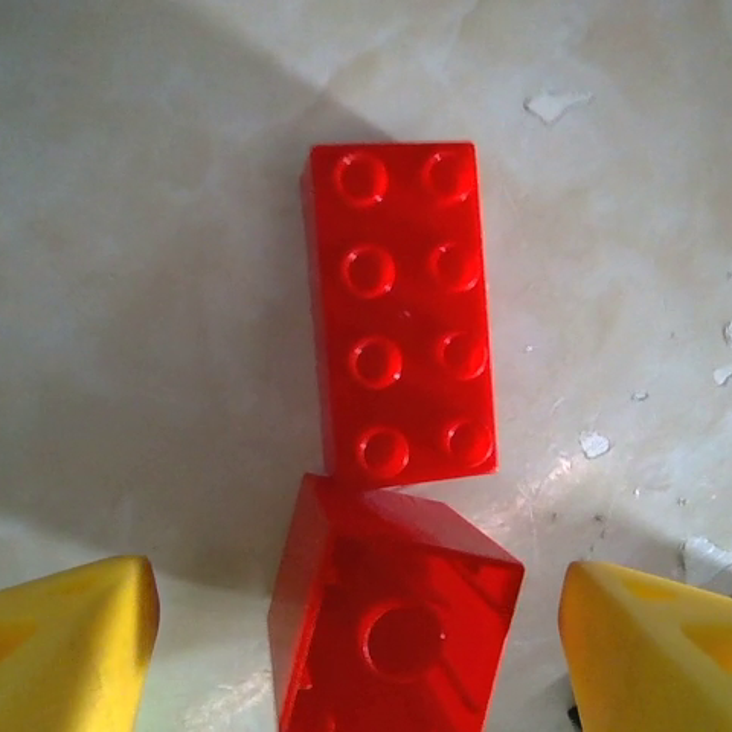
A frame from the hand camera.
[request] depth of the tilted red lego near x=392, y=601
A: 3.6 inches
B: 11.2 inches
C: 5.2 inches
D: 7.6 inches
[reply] A
